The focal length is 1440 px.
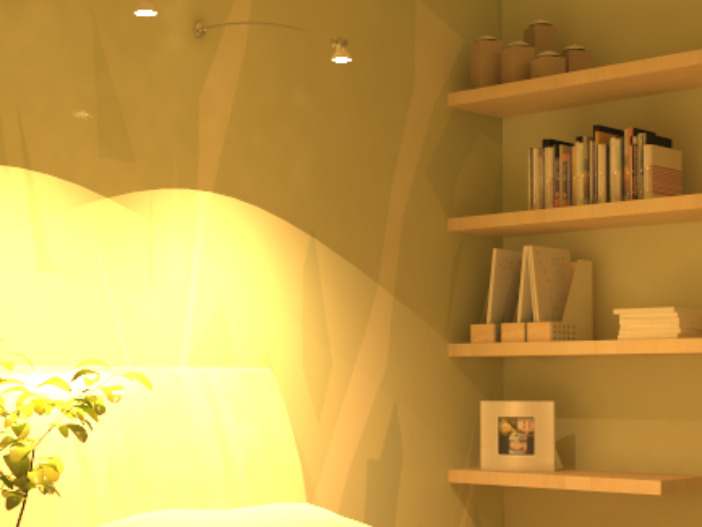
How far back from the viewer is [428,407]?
4.51 m

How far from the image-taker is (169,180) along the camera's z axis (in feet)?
12.3

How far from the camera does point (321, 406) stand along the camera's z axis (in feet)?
13.6

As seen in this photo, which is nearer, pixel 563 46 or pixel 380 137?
pixel 380 137

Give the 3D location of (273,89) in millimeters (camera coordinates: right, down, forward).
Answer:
(-219, -484, 4059)

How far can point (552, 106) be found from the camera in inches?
184

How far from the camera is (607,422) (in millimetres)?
4539

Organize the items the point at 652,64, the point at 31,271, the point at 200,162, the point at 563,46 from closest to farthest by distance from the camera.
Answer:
the point at 31,271
the point at 200,162
the point at 652,64
the point at 563,46

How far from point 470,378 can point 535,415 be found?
28 centimetres

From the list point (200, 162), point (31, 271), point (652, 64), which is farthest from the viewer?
point (652, 64)

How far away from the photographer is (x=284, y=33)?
13.5 feet

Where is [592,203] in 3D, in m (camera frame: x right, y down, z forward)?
(0.72, -0.18, 4.37)

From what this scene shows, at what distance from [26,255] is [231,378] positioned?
0.67 meters

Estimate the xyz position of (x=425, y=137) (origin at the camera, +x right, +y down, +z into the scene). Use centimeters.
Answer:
(23, -39, 457)

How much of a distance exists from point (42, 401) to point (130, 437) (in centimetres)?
51

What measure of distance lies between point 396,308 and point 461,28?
3.21ft

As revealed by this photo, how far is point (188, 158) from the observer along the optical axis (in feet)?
12.5

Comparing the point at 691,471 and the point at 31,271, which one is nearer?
the point at 31,271

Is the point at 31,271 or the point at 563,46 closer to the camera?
the point at 31,271

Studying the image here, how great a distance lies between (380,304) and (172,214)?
33.8 inches

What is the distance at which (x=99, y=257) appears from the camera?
3558mm

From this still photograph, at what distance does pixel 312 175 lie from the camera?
13.6 ft

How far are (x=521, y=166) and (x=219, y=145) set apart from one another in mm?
1305
